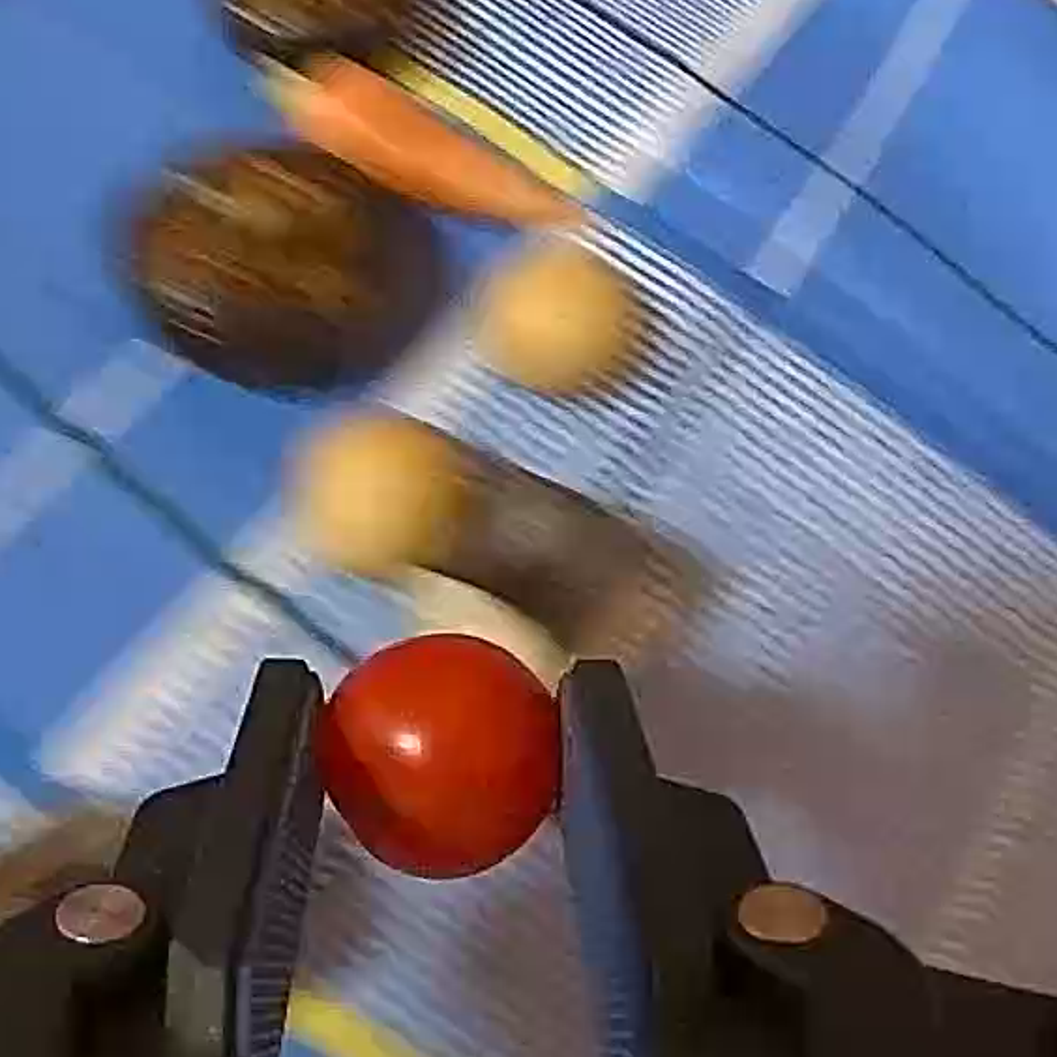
Give me the width of the small red tomato at column 435, row 739, please. Measure in mm. Answer: 25
Pick the nearer of the carrot at column 342, row 105 and the small red tomato at column 435, row 739. Answer: small red tomato
